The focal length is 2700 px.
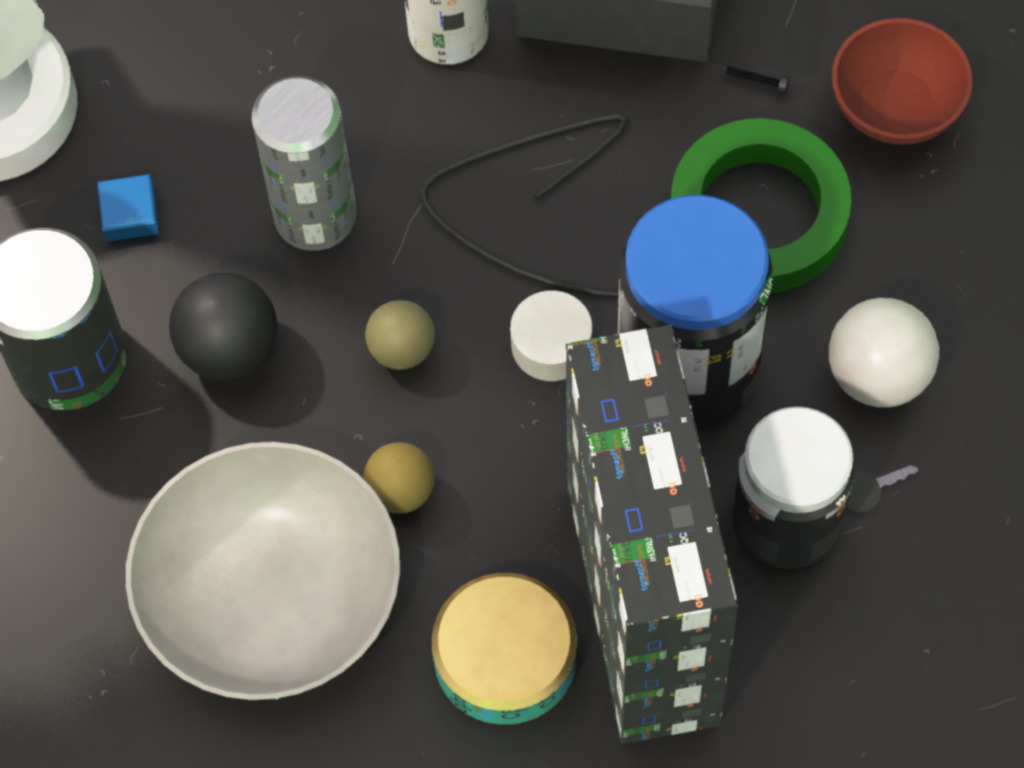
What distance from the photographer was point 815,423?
5.105 feet

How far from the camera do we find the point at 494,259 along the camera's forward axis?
5.630 ft

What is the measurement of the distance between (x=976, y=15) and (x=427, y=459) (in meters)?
0.486

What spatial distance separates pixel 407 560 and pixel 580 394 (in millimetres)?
233

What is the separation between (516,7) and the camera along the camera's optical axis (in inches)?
69.18

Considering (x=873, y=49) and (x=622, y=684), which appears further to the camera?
(x=873, y=49)

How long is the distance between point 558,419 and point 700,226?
18.1 cm

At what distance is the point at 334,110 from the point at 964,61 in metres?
0.416

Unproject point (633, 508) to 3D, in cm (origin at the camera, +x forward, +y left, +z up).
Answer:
(142.4, -6.4, -6.6)

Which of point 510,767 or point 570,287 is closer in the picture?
point 510,767

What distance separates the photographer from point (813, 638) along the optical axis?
1.610 metres

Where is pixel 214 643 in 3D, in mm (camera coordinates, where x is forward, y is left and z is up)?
(1611, 177, -155)

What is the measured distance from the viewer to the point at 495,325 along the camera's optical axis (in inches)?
66.98

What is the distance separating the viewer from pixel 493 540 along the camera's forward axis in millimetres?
1641

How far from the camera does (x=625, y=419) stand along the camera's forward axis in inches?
56.90

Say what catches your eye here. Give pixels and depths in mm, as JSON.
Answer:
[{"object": "bowl", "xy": [901, 80], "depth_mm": 1764}, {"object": "can", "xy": [504, 648], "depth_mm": 1575}]

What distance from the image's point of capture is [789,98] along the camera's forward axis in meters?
1.765

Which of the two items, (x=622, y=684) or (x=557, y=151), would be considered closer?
(x=622, y=684)
